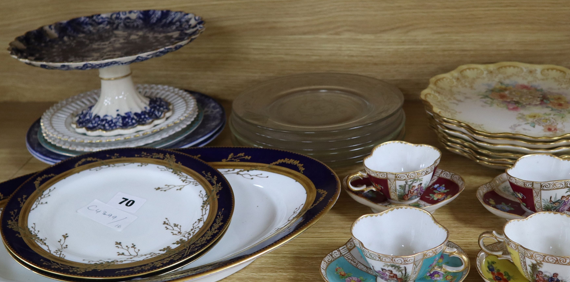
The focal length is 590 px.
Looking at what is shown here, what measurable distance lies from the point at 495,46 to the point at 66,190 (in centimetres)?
73

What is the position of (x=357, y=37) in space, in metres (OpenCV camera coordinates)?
(0.13, -0.18, 1.04)

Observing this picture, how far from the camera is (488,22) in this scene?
988mm

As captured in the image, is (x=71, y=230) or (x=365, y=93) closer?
(x=71, y=230)

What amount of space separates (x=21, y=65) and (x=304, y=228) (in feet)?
2.54

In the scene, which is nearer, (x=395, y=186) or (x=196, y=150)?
(x=395, y=186)

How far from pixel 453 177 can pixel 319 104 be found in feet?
0.88

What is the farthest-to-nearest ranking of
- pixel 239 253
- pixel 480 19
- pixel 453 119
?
1. pixel 480 19
2. pixel 453 119
3. pixel 239 253

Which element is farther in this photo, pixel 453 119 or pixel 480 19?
pixel 480 19

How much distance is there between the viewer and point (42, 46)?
0.96 meters

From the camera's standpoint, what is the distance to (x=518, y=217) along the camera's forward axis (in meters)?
0.71

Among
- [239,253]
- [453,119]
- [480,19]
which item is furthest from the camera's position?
[480,19]

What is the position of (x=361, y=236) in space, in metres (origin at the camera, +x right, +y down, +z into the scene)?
(0.09, 0.11, 0.66)

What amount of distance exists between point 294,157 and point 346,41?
327 millimetres

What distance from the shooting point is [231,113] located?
3.14 feet

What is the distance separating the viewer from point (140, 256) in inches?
26.8

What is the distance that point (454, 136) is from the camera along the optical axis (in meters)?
0.84

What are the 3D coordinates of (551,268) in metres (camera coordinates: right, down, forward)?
(0.26, 0.13, 0.56)

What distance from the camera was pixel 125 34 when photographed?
0.98 metres

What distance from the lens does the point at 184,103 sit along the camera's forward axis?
39.2 inches

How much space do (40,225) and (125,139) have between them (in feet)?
0.78

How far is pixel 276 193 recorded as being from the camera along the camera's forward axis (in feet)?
2.56

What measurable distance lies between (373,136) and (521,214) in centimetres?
24
